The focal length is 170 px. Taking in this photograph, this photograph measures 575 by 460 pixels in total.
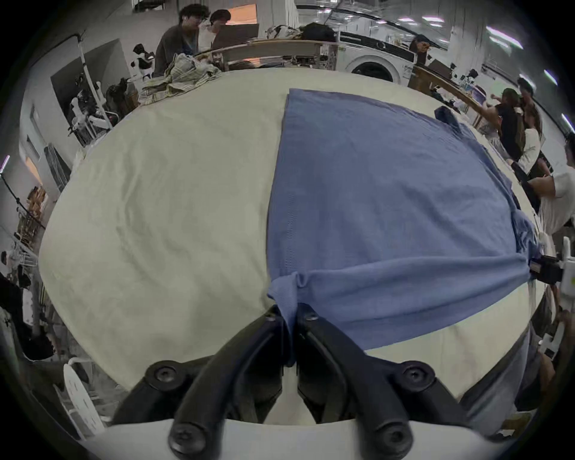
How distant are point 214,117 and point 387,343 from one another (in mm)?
402

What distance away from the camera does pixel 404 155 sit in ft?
0.67

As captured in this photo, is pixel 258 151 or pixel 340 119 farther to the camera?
pixel 340 119

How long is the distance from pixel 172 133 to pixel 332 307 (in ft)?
1.18

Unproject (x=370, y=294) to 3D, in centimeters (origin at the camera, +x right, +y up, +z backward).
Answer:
(7.6, -5.8, -13.6)

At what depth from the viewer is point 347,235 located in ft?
0.50

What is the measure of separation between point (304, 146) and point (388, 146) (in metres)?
0.13

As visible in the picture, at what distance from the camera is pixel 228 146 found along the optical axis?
194 mm

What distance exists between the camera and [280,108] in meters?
0.25

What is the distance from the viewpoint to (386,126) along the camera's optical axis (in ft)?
0.76

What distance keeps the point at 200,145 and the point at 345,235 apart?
0.22 metres

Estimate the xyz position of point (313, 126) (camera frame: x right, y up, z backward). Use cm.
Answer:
(3.7, 15.2, -21.8)

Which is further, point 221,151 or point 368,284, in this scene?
point 221,151

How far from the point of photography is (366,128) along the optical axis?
223mm

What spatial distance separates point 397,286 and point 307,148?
18.8 cm

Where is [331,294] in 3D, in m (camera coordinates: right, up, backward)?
(0.036, -0.054, -0.134)

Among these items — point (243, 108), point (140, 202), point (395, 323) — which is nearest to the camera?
point (395, 323)

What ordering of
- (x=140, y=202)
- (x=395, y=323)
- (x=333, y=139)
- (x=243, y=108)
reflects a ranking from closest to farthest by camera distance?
(x=395, y=323), (x=140, y=202), (x=333, y=139), (x=243, y=108)

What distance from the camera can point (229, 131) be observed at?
21.2cm

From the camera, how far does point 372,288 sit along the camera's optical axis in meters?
0.14

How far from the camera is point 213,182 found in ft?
0.56

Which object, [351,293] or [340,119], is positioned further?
[340,119]

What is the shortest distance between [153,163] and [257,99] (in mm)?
232
